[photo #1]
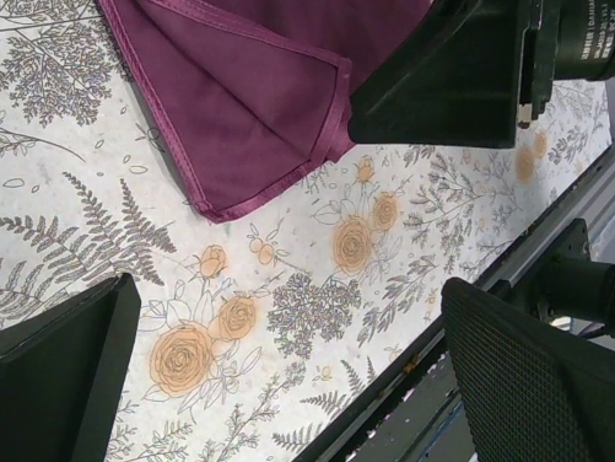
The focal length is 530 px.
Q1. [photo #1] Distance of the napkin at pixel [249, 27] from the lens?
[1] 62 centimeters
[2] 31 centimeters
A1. [2]

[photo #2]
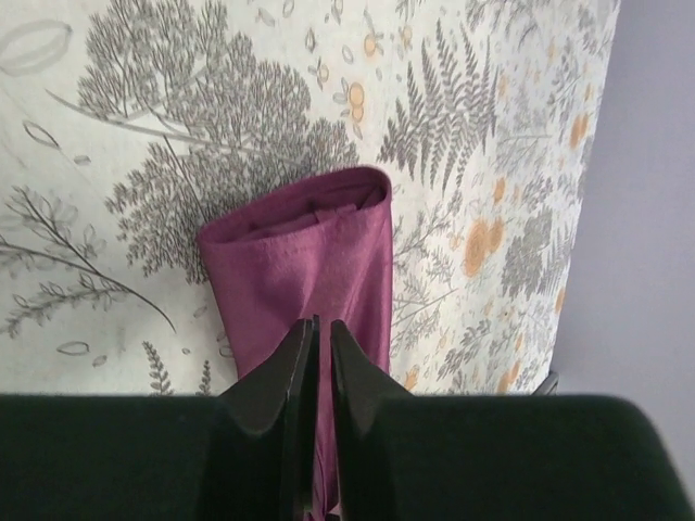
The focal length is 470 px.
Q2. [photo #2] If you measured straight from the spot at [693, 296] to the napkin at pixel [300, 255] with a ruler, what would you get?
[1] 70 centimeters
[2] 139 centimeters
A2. [1]

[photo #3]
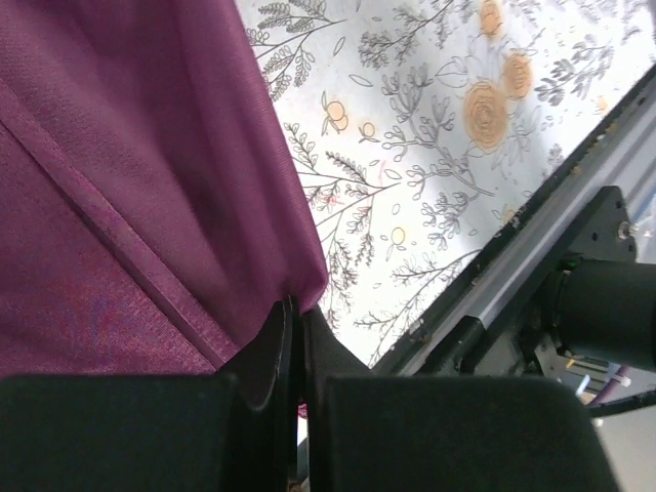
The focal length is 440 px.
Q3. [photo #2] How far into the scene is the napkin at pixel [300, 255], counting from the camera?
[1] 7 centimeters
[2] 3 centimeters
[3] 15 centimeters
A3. [3]

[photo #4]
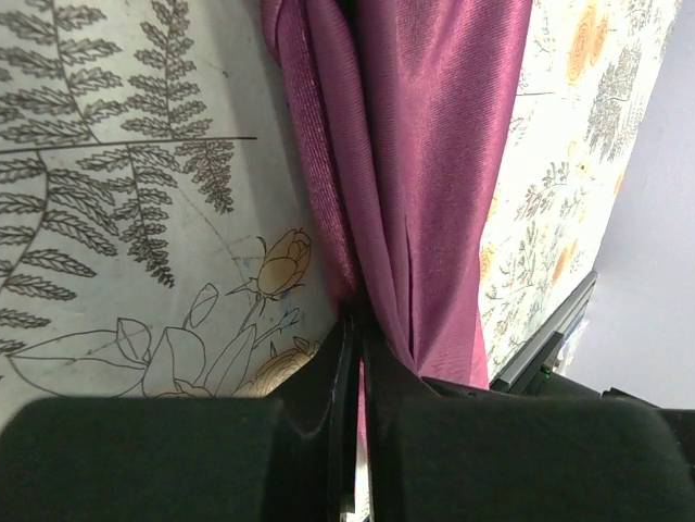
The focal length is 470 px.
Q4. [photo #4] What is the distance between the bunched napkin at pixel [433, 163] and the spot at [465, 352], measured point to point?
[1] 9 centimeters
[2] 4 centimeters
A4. [1]

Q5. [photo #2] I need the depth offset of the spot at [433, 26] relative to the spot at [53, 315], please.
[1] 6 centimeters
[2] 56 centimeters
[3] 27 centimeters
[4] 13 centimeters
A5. [4]

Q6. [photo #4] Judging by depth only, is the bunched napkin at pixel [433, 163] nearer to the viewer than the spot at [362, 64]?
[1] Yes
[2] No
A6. [2]

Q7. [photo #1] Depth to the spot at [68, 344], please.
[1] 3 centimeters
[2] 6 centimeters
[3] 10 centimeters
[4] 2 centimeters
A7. [3]

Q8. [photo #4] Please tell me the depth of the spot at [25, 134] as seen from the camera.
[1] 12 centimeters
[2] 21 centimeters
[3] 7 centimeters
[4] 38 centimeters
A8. [3]

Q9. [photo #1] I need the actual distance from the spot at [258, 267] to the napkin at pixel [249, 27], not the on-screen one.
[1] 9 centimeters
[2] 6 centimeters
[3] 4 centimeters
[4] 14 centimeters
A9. [4]

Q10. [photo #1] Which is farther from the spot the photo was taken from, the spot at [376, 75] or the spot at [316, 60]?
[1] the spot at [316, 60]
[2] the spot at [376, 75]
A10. [1]

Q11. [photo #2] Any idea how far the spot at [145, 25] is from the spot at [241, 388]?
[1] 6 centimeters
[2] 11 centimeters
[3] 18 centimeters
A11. [2]

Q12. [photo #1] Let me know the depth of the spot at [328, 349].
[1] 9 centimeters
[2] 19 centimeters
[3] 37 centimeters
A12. [3]

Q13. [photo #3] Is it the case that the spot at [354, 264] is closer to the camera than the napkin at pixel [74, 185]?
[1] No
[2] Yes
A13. [1]

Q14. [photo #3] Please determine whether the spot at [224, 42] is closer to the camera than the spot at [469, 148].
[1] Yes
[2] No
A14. [1]

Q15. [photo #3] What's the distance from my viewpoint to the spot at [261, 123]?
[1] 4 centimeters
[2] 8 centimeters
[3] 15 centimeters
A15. [3]

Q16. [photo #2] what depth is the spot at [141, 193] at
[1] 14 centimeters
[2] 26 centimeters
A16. [1]

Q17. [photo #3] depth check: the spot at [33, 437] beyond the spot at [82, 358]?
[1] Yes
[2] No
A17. [2]

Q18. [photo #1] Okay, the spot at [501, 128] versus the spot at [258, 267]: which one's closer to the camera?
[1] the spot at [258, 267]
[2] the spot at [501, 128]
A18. [2]

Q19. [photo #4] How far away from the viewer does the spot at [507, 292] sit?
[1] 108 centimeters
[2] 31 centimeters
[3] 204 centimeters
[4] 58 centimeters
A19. [2]

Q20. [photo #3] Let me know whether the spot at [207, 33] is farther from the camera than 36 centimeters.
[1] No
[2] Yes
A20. [1]

